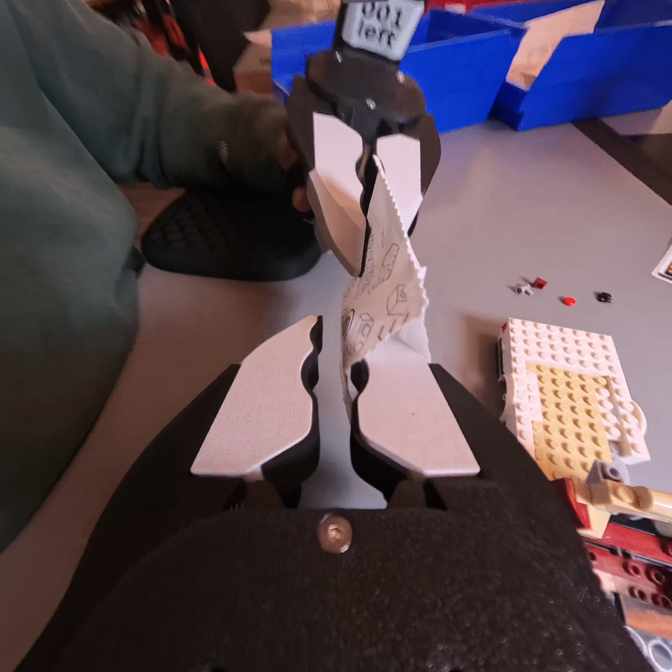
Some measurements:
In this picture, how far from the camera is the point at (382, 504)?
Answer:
Around 159 mm.
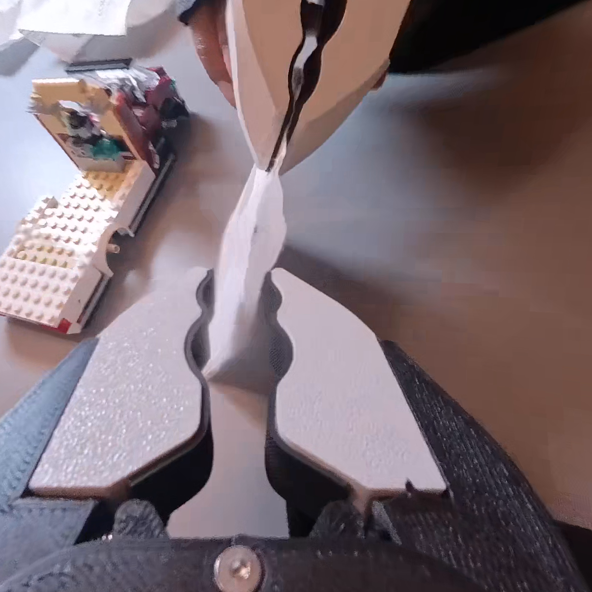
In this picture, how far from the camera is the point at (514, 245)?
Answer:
Around 195 mm.
